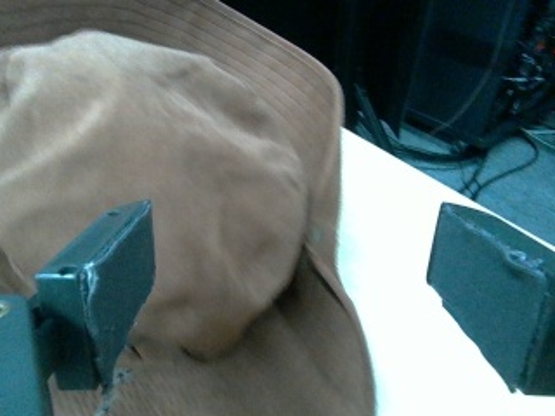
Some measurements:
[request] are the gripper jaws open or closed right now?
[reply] The jaws are open, with a wide gap between them.
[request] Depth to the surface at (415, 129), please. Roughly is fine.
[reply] 1.67 meters
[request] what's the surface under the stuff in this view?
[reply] It's a plain white, brightly lit tabletop.
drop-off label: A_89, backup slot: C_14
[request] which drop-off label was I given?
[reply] The drop-off label is A_89.
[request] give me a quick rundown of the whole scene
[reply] A brown fabric hat with a stitched brim lies on a white surface, filling much of the left side. Two dark gripper fingers come in from the left and right edges. Behind the table it's dark, with loose black cables on the floor at the upper right.
